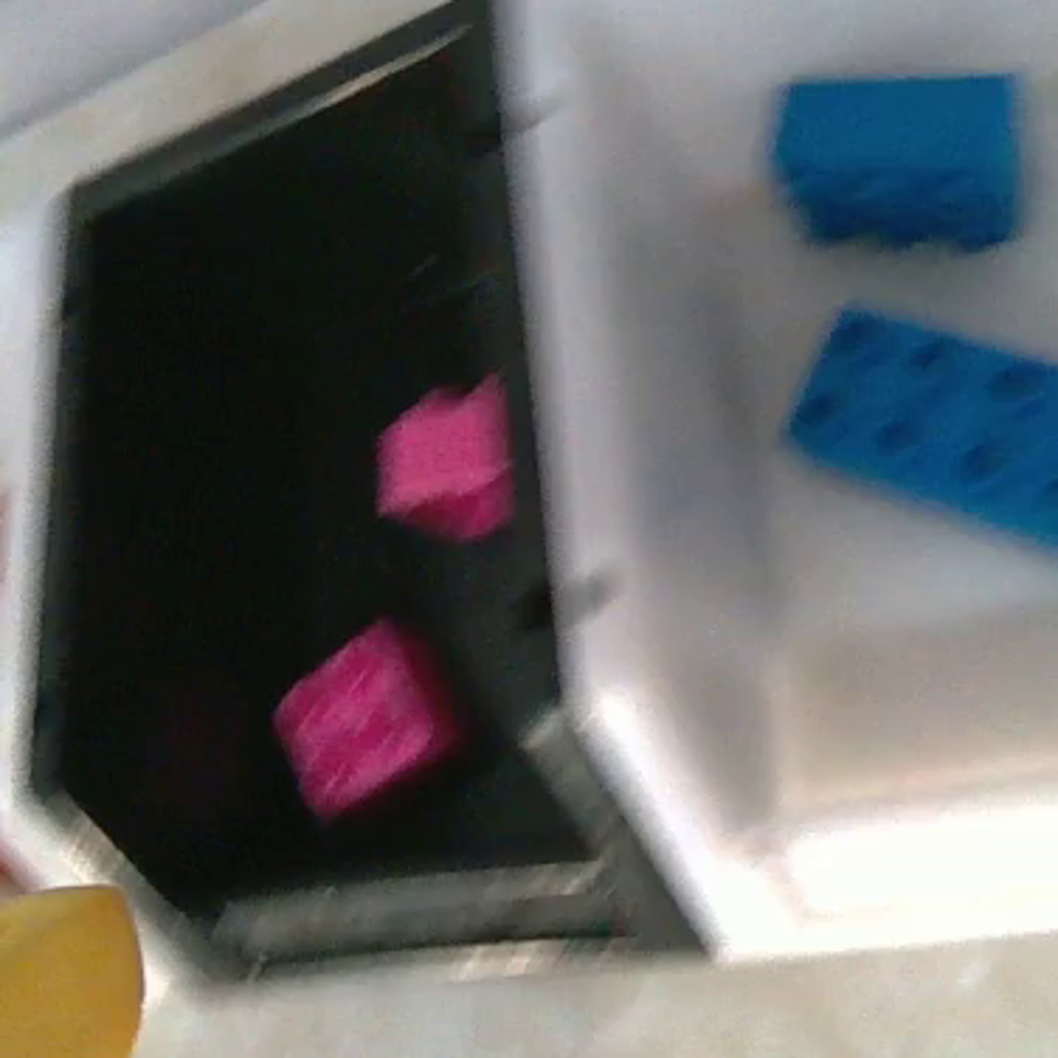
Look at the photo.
In image pixel coordinates, with x growing rightward, does the glossy blue cube brick near <899, 161> have a smaller x value than the magenta brick near <367, 721>? no
If a sideways scanning beam hits the magenta brick near <367, 721> after the glossy blue cube brick near <899, 161>, is it travelling toward the right or left? left
